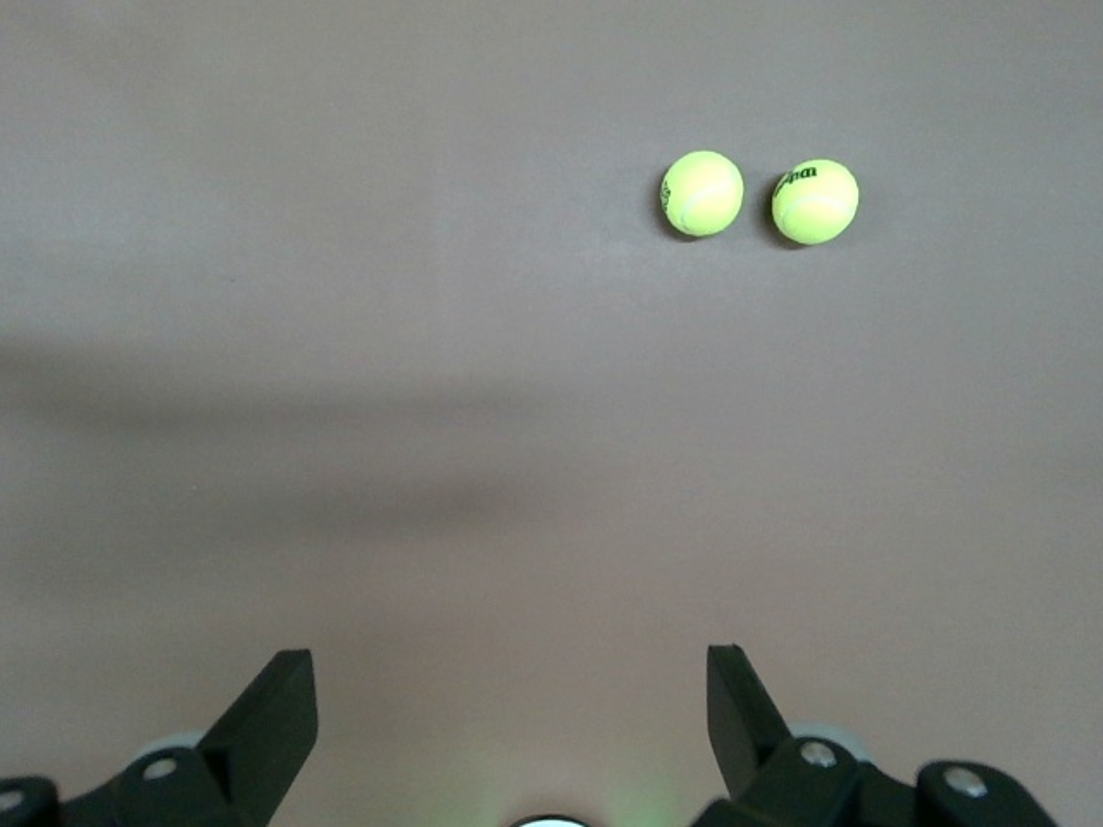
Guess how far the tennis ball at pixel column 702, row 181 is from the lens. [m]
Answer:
The tennis ball at pixel column 702, row 181 appears at a camera distance of 0.530 m.
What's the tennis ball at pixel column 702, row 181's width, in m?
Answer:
The tennis ball at pixel column 702, row 181 is roughly 0.065 m across.
